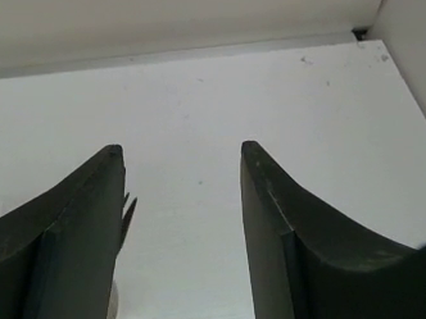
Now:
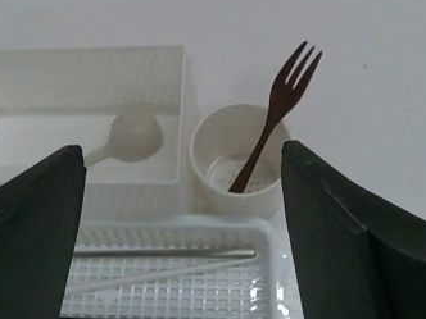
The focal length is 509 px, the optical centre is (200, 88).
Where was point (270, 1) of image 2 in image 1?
[105, 125]
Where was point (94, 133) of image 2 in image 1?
out of view
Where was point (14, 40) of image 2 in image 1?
out of view
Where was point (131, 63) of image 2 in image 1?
out of view
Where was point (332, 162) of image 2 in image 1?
[176, 290]
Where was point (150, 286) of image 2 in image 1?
out of view
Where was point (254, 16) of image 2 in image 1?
[90, 141]
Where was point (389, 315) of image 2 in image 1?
on the gripper
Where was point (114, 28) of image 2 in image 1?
out of view
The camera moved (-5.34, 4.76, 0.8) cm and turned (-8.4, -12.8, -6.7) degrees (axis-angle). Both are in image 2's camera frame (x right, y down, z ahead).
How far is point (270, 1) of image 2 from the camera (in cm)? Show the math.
In image 1: (105, 125)
Lens distortion: small
Corrected for the turn = (105, 125) rotated by (8.4, 12.8, 6.7) degrees = (220, 46)
Disparity in x = 220 - 270 = -50 px
Pixels from centre = 220 - 200 = 20 px
Depth = (focal length × move right - pixels from centre × move ahead) / disparity = (509 × (-5.34) - 20 × 0.8) / (-50) = (-2718.06 - 16) / (-50) = -2734.06 / (-50) = 54.7 cm
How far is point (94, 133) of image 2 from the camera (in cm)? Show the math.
In image 1: out of view, so can't triangulate
Depth ≈ 48.0 cm
